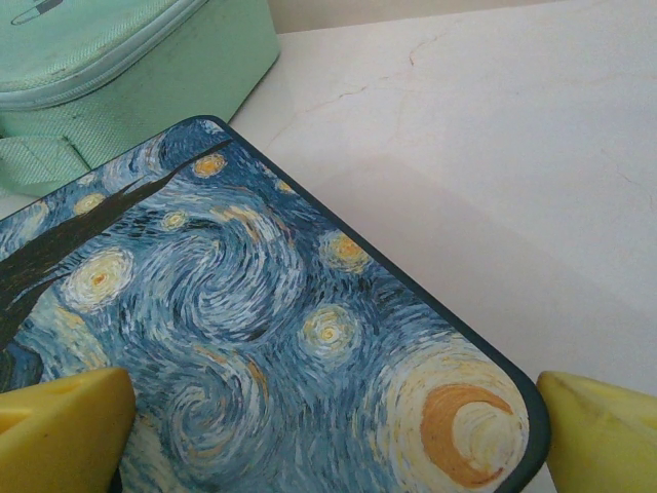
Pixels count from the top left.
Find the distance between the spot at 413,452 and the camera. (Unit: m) 0.080 metres.
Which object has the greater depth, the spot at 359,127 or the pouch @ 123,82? The spot at 359,127.
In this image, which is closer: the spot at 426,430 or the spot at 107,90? The spot at 426,430.
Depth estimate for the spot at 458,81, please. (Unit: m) 0.290 metres.
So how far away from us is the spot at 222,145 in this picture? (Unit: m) 0.157 metres.
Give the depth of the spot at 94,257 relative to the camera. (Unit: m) 0.130 metres.
